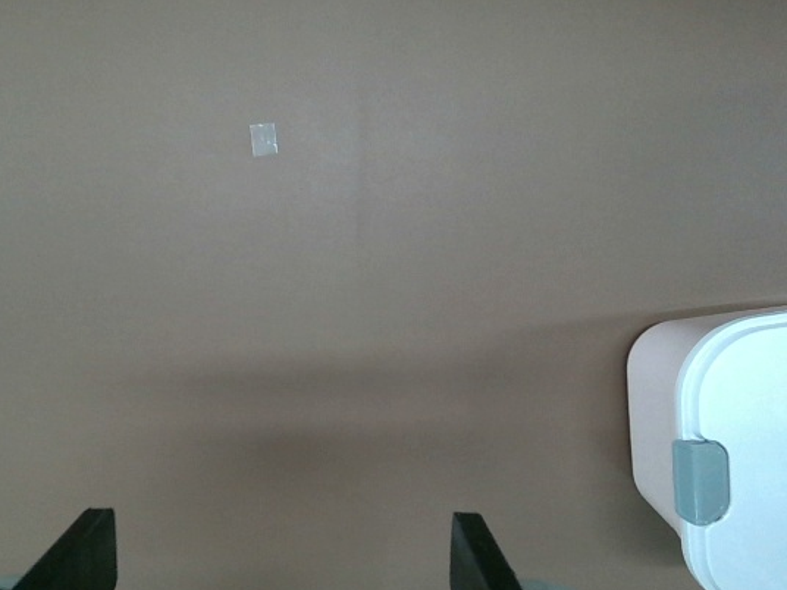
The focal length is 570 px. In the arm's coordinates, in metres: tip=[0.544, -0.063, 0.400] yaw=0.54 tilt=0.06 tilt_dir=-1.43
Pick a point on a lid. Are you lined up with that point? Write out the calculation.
Lid: at (730, 454)
Spot straight below the gripper: (321, 313)
Error right in the image ≈ 0.314 m
Error up in the image ≈ -0.091 m
Image right, in the arm's axes = (cos(yaw), sin(yaw)) = (cos(0.54), sin(0.54)) = (0.858, 0.514)
Image up, in the arm's axes = (-sin(yaw), cos(yaw)) = (-0.514, 0.858)
Move = error right · image right + error up · image up = 0.314 · (0.858, 0.514) + (-0.091) · (-0.514, 0.858) = (0.316, 0.083) m
New position = tip + move = (0.544, -0.063) + (0.316, 0.083) = (0.860, 0.020) m
Length of the move = √(0.316² + 0.083²) = 0.327 m
Lined up (within 0.02 m)? 0.327 ≥ 0.02, so no
